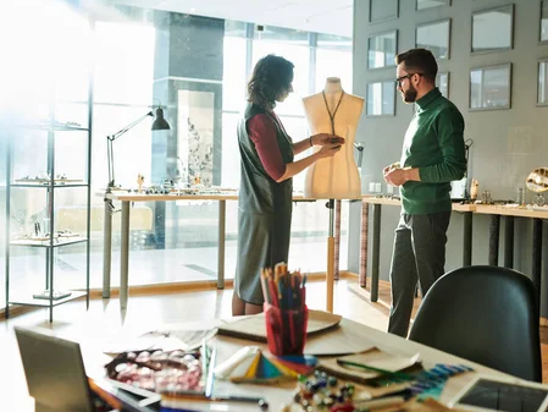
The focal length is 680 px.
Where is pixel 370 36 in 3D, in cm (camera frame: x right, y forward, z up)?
(95, 658, 167)

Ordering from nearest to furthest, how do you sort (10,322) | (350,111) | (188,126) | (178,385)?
(178,385) → (350,111) → (10,322) → (188,126)

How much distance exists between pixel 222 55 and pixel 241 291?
468 cm

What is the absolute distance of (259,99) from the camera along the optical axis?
9.41 ft

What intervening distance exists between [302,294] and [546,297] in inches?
158

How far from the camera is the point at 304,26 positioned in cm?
815

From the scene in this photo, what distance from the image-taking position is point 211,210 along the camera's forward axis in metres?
7.00

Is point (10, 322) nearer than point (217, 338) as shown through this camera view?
No

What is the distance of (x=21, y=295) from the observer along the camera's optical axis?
5.05 m

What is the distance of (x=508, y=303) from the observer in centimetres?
169

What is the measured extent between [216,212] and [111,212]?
1.61 m

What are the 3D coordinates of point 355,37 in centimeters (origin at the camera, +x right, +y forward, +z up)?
(83, 677, 170)

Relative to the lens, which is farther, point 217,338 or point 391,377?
point 217,338

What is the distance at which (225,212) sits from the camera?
6115 mm

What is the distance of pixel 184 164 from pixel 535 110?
3.58m

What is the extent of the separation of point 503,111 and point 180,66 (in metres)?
3.18

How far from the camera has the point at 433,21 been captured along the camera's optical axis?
582cm

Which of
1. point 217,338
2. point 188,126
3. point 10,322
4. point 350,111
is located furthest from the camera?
point 188,126

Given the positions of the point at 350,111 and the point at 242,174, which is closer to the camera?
the point at 242,174

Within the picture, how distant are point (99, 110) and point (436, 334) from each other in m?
4.99

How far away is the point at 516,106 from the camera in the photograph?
5.04 m

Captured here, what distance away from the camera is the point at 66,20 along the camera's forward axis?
16.9 feet

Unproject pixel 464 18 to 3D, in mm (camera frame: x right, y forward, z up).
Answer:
(1577, 5521, 1546)
